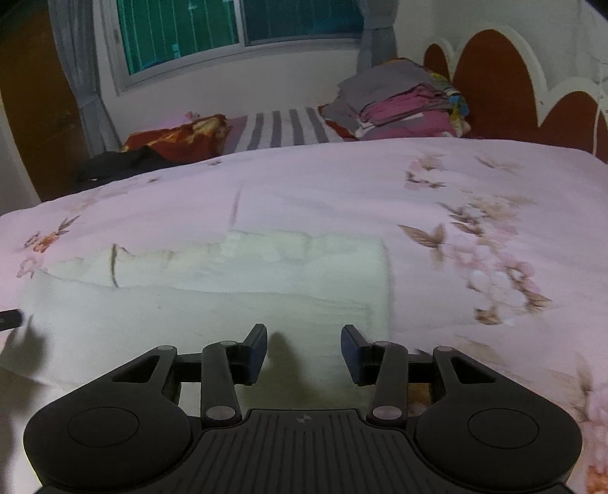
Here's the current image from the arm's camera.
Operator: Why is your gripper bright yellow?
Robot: It isn't yellow; my gripper is black.
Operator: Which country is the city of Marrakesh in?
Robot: Morocco
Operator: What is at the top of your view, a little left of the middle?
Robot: It's a window.
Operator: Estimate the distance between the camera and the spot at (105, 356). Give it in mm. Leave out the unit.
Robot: 180
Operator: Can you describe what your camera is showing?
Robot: My gripper is over a bed with a pale pink floral cover and a light cloth lying on it, with more fabrics, a headboard and a window behind.
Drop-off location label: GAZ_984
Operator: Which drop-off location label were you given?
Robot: GAZ_984
